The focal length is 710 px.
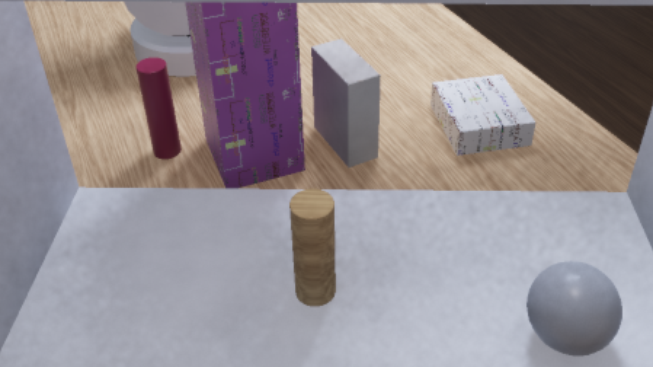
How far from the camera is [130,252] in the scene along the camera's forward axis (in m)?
0.529

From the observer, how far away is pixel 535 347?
45.9 cm

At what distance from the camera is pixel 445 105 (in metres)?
0.633

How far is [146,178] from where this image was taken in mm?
608

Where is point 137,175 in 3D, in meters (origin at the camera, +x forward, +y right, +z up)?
(0.611, -0.160, 0.008)

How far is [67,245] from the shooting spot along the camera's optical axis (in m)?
0.536

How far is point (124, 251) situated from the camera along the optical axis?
53.0 cm

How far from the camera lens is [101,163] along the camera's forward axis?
0.624m

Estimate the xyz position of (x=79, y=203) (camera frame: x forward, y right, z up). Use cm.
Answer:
(57.0, -19.3, -1.5)

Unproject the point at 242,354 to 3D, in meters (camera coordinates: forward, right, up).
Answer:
(0.461, -0.053, -0.106)

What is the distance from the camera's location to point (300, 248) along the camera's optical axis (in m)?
0.454

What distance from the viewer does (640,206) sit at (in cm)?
53.8

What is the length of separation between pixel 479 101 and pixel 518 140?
0.165ft
